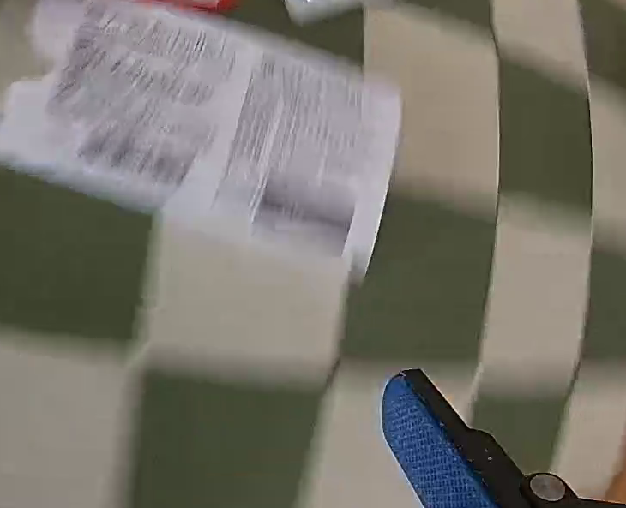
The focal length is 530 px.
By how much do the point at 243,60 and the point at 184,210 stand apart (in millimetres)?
51

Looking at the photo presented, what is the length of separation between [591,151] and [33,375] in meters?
0.242

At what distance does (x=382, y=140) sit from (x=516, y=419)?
12.6cm

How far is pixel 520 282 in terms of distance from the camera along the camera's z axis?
19.9 centimetres

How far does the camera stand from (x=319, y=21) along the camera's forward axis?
167mm

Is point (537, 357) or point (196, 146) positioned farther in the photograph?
point (537, 357)

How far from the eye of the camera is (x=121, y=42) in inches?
5.73

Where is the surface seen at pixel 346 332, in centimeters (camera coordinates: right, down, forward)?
(1.1, 2.6, 17.2)

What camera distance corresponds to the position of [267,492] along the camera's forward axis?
0.166 metres

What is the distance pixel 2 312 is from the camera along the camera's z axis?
5.31 inches

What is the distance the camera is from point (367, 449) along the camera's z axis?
0.178 meters

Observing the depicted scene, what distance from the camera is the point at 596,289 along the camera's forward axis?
218mm

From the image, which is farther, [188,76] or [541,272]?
[541,272]

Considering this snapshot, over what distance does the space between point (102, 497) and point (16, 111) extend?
12.5cm

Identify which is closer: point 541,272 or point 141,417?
point 141,417

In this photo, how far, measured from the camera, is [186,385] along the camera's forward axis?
0.155 metres

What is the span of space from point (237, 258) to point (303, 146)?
0.135 ft

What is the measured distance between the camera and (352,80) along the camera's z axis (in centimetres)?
17.1

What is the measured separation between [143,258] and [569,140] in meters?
0.183

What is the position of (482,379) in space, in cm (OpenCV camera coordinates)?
(6.8, 4.8, 19.5)

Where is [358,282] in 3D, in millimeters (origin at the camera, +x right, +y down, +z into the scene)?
(15, 9, 173)
